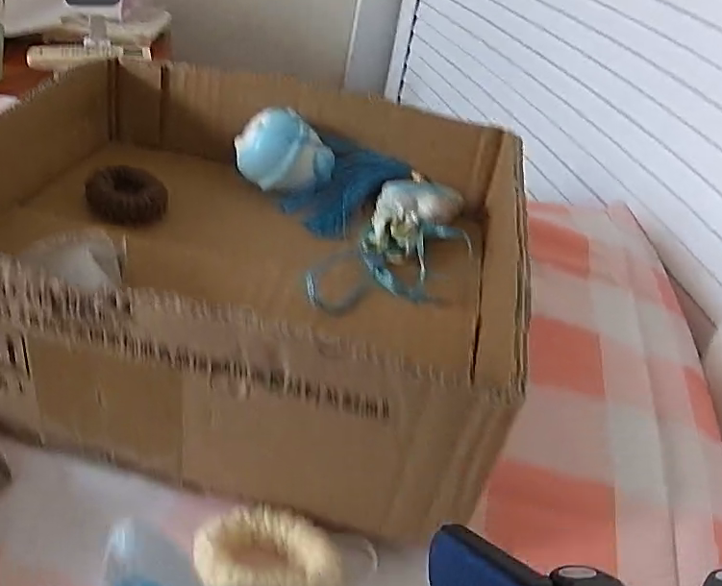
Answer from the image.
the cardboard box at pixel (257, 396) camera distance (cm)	20.6
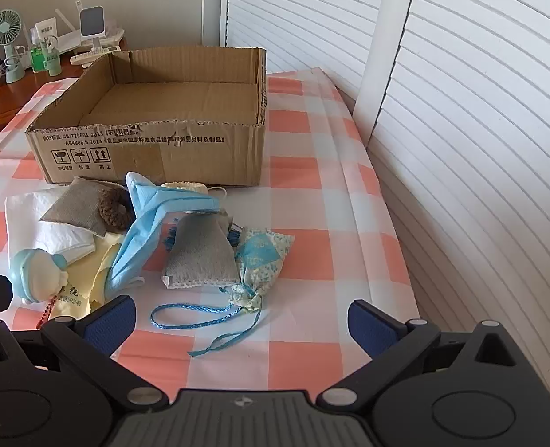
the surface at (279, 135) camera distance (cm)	41.3
